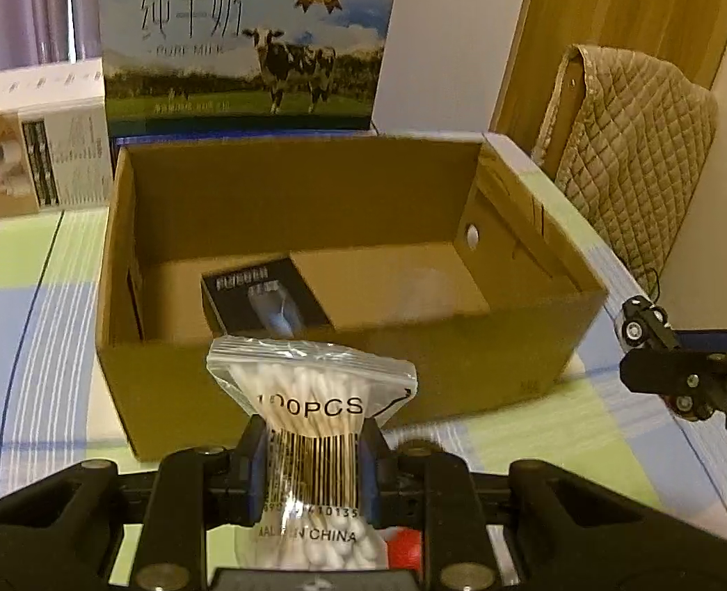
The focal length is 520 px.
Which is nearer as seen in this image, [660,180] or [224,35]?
[224,35]

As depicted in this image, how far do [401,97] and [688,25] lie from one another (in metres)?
0.678

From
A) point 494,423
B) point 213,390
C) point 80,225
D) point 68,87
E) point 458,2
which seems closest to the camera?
point 213,390

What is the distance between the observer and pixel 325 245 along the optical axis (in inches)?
20.27

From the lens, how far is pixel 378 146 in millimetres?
448

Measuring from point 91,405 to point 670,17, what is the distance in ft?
3.334

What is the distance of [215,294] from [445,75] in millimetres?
745

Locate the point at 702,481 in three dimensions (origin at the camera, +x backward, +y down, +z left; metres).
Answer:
(-0.384, 0.168, -0.319)

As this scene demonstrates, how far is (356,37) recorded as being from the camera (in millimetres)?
454

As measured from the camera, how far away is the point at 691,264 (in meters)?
0.960

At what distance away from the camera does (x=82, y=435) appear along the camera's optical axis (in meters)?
0.334

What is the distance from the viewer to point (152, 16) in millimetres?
385

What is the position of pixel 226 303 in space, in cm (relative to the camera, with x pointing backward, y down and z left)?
(-39.0, 0.6, 10.5)

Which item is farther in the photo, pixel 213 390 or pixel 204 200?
pixel 204 200

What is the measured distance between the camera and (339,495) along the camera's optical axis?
0.125 metres

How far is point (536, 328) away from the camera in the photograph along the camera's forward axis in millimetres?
339

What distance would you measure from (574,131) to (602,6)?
21.9 cm
